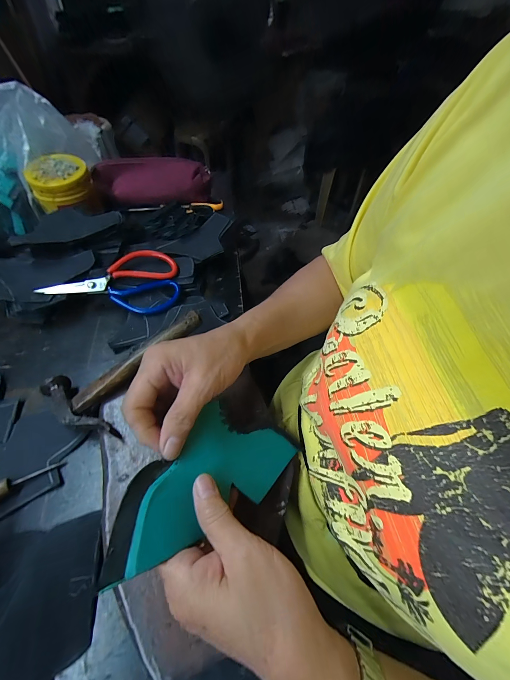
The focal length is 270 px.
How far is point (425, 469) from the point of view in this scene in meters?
0.15

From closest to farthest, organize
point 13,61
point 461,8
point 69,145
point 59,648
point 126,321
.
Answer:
point 59,648, point 126,321, point 69,145, point 461,8, point 13,61

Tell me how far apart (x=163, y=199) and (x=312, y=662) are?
652 millimetres

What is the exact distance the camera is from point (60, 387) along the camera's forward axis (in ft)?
1.02

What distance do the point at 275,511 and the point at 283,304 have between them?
199 mm

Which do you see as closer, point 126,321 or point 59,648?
point 59,648

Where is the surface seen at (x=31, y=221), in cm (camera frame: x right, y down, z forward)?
(-39.1, -20.7, 47.9)

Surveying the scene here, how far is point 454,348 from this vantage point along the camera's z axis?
152mm

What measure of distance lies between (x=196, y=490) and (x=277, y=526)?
9.3cm

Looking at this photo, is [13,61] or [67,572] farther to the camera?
[13,61]

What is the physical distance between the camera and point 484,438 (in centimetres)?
13.6

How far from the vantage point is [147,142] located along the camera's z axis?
5.683ft

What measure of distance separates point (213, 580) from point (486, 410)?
17.4 centimetres

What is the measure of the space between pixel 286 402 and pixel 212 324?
0.497 ft

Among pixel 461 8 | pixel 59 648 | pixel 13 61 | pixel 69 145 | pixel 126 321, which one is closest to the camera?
pixel 59 648

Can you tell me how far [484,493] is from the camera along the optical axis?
0.13 metres

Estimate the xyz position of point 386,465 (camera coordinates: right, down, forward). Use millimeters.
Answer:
(82, 79, 172)

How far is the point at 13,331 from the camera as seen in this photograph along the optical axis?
14.95 inches

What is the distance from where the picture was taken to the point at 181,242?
458 millimetres

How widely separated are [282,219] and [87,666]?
194.0 centimetres

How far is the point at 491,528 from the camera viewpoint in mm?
127

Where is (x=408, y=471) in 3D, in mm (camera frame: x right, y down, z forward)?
(89, 77, 160)
